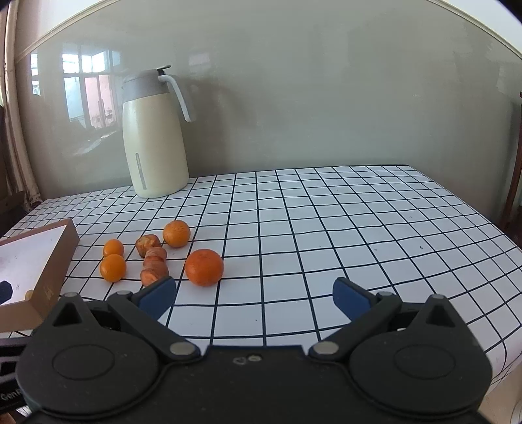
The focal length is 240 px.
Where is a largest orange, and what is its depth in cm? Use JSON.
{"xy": [204, 266], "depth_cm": 24.2}
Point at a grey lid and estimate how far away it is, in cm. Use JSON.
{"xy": [145, 87], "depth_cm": 38.6}
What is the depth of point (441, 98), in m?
0.483
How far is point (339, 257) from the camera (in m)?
0.278
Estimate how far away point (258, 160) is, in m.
0.588
